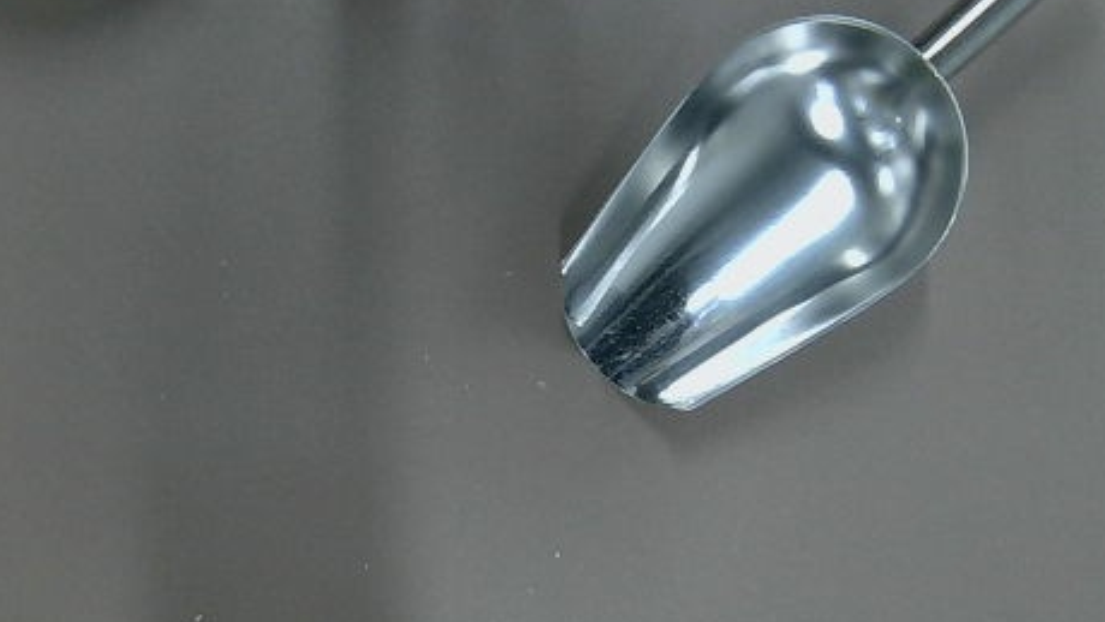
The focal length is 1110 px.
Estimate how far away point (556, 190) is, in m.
0.408
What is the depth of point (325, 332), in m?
0.408
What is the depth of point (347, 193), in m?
0.409
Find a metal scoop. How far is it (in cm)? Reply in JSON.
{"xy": [767, 207], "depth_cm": 38.4}
